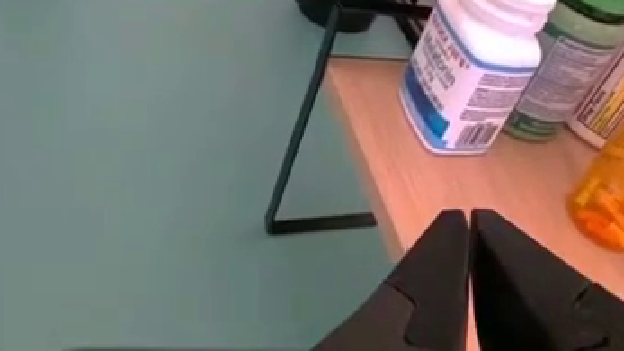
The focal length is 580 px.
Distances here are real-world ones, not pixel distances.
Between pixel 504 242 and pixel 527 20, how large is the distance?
0.164 m

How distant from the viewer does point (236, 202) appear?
1.342 ft

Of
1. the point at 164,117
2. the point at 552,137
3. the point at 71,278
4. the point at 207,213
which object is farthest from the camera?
the point at 164,117

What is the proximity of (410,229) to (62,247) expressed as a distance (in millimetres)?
220

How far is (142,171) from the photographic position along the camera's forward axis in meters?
0.406

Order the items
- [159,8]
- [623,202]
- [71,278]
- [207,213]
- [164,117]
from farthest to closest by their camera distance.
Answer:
[159,8], [164,117], [207,213], [71,278], [623,202]

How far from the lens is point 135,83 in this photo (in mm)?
457

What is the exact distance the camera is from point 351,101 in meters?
0.273

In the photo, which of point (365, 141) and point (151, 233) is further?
point (151, 233)

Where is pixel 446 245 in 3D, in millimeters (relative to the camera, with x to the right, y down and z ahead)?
(20, 10, 86)

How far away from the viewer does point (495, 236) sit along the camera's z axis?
88 mm

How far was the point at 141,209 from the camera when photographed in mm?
387

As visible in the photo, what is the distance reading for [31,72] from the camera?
1.439 feet

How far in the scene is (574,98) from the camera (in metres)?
0.274

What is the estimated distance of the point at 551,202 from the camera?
0.859ft

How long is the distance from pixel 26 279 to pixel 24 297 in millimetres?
10

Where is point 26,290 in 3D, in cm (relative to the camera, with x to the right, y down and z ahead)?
(-14.7, 5.9, 33.8)

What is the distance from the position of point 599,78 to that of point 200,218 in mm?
258

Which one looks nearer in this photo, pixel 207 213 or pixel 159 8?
pixel 207 213

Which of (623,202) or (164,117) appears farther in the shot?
(164,117)

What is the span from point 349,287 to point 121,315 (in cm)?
13.4

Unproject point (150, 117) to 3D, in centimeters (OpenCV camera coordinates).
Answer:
(-11.3, -4.2, 43.8)

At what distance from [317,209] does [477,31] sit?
0.219 metres
